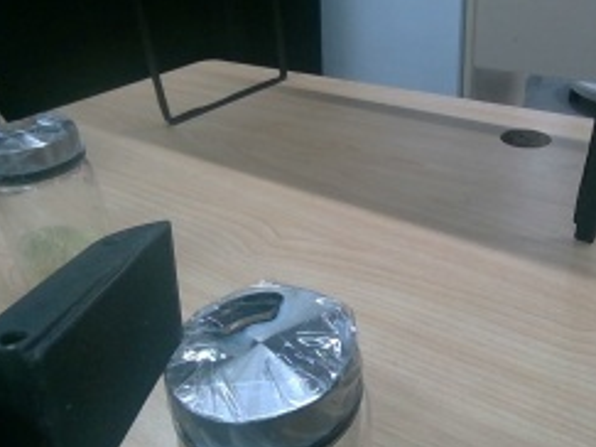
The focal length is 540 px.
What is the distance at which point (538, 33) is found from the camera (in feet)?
5.274

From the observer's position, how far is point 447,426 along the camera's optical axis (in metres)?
0.286

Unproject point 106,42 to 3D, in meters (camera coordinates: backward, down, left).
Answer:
(-1.281, -0.415, 0.433)

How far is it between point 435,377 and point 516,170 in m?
0.302

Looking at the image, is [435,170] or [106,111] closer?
[435,170]

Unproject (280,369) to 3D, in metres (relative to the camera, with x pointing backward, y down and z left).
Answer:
(-0.160, 0.043, 0.004)

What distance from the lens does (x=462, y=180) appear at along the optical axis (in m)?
0.532

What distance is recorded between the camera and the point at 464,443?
27.5cm

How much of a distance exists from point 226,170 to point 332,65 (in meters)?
1.724

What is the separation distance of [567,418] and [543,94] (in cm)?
233.6

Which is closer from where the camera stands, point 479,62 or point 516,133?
point 516,133

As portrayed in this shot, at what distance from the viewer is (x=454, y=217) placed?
471 millimetres

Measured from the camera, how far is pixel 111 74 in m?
1.310

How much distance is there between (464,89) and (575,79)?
1.273 ft

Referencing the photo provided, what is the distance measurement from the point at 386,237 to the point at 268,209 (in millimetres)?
124

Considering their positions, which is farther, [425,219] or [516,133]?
[516,133]

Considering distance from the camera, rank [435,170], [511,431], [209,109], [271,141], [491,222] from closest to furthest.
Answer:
[511,431]
[491,222]
[435,170]
[271,141]
[209,109]

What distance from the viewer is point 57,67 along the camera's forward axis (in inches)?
47.65

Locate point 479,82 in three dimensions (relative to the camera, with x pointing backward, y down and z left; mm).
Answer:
(-1907, -526, -676)

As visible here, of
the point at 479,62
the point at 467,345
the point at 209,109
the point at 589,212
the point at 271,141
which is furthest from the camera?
the point at 479,62

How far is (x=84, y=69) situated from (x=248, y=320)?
1226mm

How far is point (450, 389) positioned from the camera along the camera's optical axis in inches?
12.09

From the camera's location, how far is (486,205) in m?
0.484
